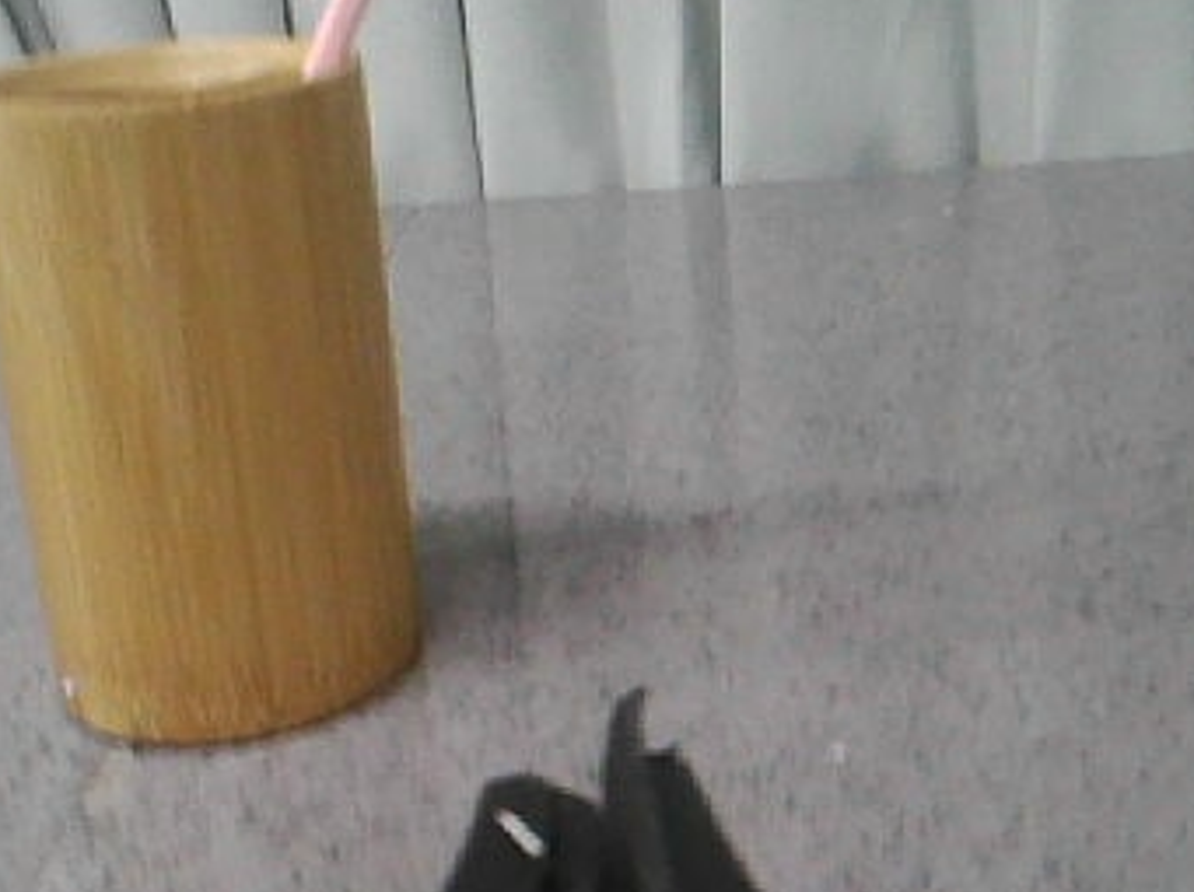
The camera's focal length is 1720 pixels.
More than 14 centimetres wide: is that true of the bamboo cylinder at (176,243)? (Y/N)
N.
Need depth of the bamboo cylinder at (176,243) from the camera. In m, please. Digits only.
0.318
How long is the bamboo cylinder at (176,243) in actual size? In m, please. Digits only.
0.152
